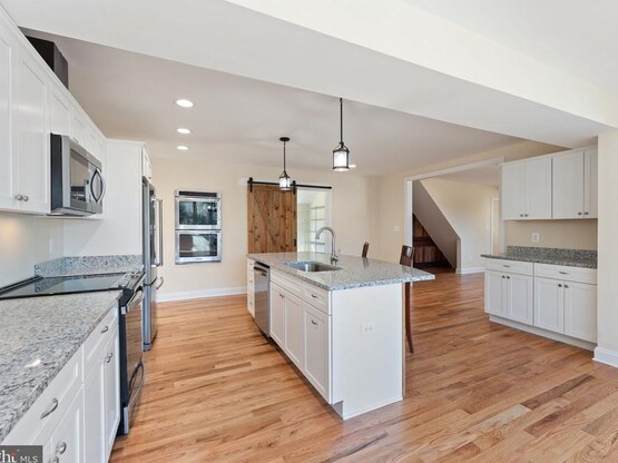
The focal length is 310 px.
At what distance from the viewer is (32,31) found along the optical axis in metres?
1.93

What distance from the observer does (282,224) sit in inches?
242

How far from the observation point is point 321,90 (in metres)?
2.01

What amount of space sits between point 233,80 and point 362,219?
5.06 m

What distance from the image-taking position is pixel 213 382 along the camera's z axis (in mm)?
2557

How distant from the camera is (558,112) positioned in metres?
2.30

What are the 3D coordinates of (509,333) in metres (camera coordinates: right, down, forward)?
(2.37, 1.20, 3.51)

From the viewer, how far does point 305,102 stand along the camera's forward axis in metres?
2.94

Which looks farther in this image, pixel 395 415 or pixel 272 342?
pixel 272 342

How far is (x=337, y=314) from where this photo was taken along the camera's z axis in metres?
2.01

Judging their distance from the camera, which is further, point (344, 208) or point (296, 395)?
point (344, 208)

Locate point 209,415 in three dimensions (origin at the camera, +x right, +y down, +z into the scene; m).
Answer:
(-0.66, 1.25, 2.11)

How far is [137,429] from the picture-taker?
1978mm

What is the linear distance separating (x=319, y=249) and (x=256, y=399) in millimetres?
5723

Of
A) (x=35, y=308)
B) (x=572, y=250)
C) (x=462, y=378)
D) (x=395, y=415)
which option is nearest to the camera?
(x=35, y=308)

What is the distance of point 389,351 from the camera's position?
2.20 m

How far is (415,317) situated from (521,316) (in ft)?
4.08

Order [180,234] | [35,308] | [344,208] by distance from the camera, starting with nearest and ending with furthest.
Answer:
[35,308] < [180,234] < [344,208]

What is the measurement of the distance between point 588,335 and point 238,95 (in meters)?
4.10

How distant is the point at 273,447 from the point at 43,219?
2.41 metres

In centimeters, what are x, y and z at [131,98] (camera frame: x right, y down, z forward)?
(-160, -121, 288)

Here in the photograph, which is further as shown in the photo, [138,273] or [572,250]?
[572,250]

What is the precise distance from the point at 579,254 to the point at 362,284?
3.19 meters
